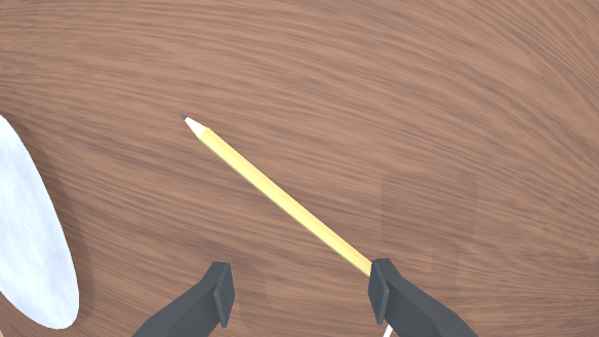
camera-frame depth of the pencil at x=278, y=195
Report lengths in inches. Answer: 5.1 in
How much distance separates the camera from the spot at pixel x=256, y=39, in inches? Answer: 4.7 in
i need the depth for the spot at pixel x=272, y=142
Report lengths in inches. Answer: 5.2 in
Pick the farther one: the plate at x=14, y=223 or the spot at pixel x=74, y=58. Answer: the plate at x=14, y=223
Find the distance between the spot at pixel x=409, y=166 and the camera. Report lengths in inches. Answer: 5.2 in
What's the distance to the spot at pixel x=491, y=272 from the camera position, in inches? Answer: 5.9 in
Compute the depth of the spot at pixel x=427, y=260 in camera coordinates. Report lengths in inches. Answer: 5.8 in
